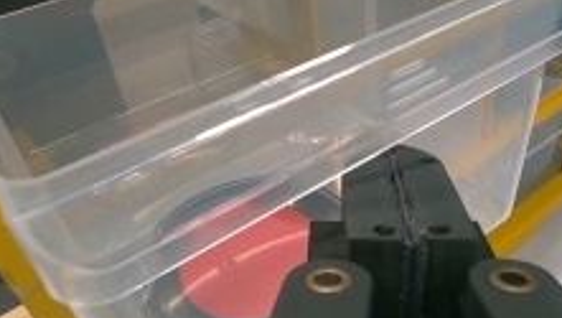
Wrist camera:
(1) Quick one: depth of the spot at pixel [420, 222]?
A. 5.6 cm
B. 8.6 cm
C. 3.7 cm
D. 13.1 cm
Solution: B.
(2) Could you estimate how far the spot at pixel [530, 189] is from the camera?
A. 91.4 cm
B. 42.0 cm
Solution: B.
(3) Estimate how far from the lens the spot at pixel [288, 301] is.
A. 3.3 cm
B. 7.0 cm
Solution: B.
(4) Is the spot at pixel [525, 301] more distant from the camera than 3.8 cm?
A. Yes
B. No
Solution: A.
